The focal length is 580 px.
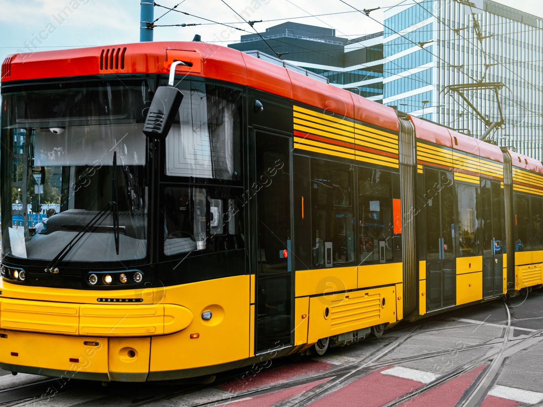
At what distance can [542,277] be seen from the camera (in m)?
15.7

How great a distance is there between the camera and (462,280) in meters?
10.8

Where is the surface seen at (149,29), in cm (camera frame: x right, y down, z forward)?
(-205, -292, 963)

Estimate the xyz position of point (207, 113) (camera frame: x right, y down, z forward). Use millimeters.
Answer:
(-609, -862, 5502)

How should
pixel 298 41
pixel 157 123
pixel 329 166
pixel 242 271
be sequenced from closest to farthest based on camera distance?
pixel 157 123
pixel 242 271
pixel 329 166
pixel 298 41

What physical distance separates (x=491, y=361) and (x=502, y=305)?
6.65m

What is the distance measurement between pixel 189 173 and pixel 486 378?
408 centimetres

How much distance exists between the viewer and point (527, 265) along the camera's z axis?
47.7 ft

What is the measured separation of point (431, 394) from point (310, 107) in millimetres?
3440

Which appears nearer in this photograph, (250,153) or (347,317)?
(250,153)

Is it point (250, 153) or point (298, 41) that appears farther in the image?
point (298, 41)

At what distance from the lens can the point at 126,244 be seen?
16.4ft

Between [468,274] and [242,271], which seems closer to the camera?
[242,271]

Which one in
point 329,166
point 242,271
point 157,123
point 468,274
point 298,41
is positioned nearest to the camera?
point 157,123

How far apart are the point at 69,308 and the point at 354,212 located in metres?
4.03

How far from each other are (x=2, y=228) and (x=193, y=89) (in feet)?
7.39

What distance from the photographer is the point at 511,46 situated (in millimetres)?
78847

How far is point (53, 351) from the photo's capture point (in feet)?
16.3

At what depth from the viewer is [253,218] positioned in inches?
232

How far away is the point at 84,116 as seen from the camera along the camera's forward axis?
17.0 ft

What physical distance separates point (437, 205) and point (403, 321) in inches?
84.9

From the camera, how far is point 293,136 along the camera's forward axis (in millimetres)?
6601

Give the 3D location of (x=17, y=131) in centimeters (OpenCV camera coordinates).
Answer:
(-240, -68, 537)
